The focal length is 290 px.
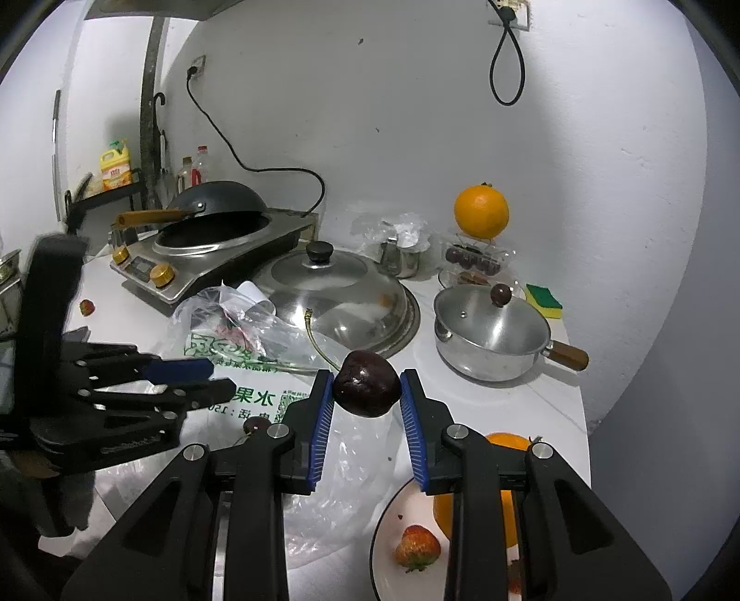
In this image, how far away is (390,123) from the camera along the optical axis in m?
0.532

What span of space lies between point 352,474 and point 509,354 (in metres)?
0.211

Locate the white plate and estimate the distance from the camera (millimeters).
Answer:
(386,523), 163 millimeters

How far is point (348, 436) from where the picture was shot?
209 millimetres

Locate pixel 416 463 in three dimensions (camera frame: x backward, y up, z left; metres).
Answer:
(-0.075, -0.048, -0.015)

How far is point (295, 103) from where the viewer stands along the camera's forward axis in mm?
589

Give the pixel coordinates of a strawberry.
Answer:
(416, 548)

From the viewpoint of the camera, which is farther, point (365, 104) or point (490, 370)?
point (365, 104)

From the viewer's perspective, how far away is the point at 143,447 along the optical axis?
85mm

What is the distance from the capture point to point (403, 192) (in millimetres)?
594

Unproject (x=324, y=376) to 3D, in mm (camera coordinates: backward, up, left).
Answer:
(-116, -31, 17)

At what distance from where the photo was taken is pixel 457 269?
1.565 feet

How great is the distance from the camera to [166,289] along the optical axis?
35.1 centimetres

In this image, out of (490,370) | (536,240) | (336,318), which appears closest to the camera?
(490,370)

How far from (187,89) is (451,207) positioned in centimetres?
103.2

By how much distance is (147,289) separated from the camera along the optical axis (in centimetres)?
36.4

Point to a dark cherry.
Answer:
(367,389)

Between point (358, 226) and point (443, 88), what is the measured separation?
388mm

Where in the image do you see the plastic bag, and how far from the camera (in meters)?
[258, 342], 0.322 meters

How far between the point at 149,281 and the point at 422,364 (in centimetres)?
44.5
